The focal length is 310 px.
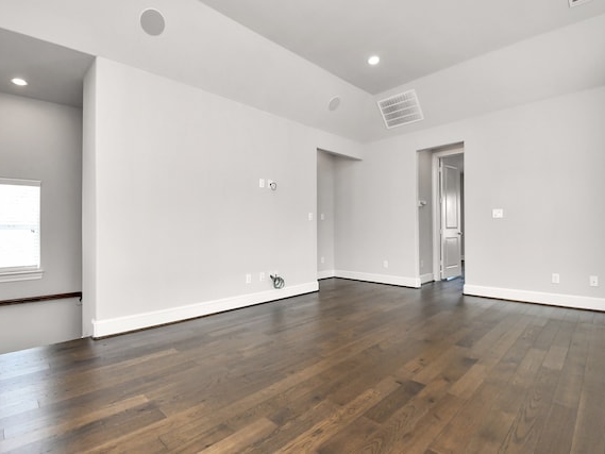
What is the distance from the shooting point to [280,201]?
4.69m

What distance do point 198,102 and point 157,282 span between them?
2157 mm

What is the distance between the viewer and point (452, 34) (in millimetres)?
3567

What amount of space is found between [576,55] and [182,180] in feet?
15.8

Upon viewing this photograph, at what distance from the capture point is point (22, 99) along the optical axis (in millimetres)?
3807

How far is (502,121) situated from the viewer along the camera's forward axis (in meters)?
4.64

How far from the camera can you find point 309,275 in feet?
16.9

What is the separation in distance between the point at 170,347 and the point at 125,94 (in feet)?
8.38

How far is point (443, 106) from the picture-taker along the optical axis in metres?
4.88

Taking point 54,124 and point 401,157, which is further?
point 401,157

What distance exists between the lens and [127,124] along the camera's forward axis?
3158 millimetres

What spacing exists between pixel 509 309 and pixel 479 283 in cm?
83

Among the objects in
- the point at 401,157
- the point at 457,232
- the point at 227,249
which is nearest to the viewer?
the point at 227,249

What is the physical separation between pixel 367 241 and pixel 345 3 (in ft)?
13.2

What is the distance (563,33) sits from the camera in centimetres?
354

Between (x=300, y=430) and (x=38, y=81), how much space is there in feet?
14.3

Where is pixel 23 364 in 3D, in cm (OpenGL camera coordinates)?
(-220, -108, -239)

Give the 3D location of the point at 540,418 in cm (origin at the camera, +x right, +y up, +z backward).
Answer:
(131, -106, -175)

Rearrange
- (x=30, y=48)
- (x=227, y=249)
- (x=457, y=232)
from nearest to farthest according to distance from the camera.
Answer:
1. (x=30, y=48)
2. (x=227, y=249)
3. (x=457, y=232)

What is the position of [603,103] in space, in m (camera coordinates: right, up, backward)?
(3.73, 1.53, -3.94)

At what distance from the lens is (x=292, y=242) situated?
4896mm

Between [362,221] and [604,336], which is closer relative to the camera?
[604,336]

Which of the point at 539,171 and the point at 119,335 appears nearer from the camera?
the point at 119,335
